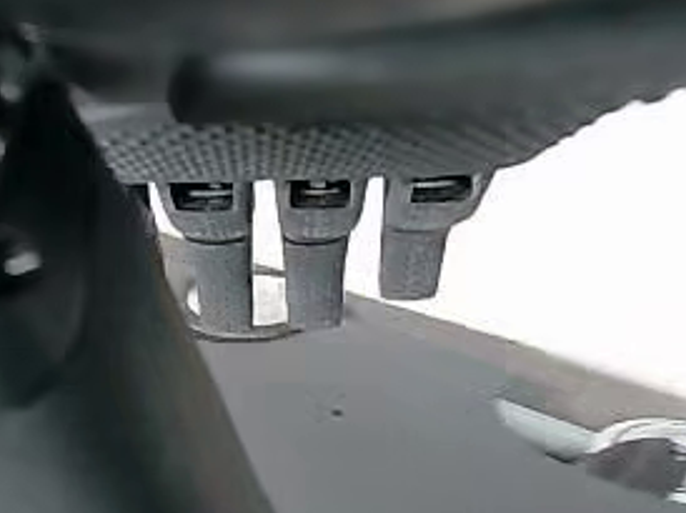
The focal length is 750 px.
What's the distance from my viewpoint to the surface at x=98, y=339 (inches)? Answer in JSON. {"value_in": 2.1}
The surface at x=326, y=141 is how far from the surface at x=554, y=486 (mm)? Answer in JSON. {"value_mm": 576}
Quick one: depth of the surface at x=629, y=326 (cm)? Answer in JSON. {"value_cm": 68.7}
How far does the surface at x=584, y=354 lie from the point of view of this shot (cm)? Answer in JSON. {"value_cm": 71.5}
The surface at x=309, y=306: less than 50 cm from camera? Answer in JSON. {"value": true}
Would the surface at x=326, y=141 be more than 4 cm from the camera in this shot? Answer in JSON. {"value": true}
